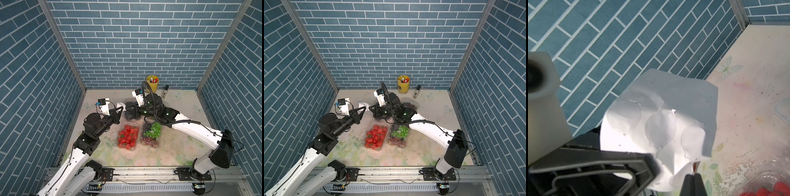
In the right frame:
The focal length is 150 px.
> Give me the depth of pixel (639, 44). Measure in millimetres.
Looks like 537 mm.
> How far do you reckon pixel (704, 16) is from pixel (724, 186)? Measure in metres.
I'd say 0.568 m.
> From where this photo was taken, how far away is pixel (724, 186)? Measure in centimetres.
Maybe 35.7 cm.
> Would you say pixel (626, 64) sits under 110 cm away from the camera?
yes
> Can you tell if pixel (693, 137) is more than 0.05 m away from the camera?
yes
